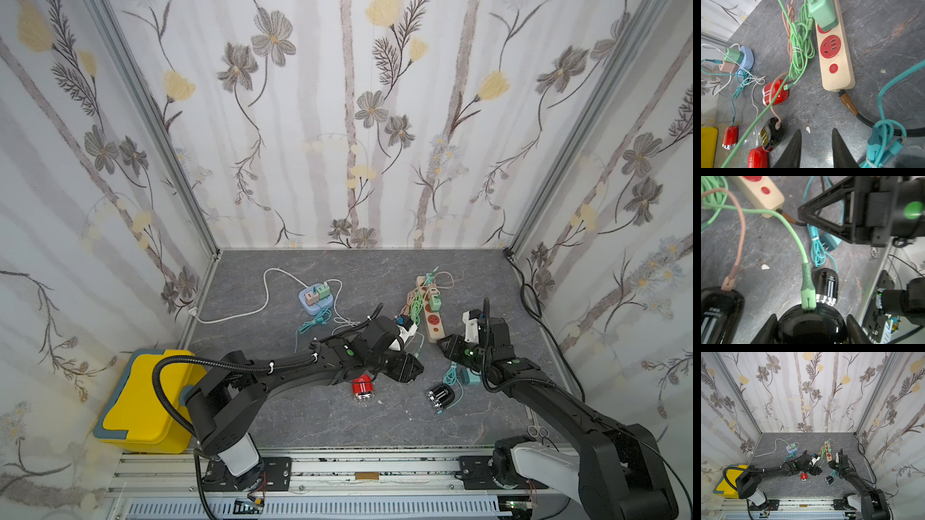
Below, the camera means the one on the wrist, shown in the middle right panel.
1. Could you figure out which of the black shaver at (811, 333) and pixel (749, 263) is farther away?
pixel (749, 263)
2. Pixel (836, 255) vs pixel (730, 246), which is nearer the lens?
pixel (730, 246)
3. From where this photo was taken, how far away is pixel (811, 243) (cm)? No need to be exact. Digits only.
26
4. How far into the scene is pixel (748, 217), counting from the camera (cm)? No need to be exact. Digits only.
20
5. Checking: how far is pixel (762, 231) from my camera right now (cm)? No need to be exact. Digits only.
20
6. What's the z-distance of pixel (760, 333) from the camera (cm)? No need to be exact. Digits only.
7
